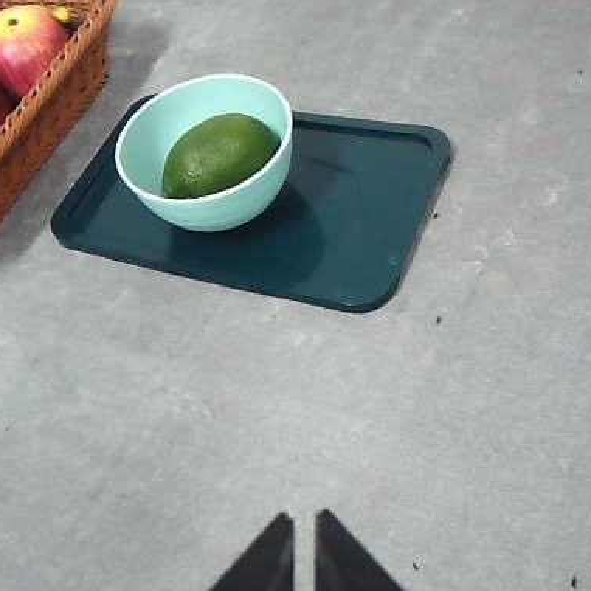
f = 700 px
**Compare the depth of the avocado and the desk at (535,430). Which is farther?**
avocado

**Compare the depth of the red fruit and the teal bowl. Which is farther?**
red fruit

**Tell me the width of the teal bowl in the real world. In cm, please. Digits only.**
11.6

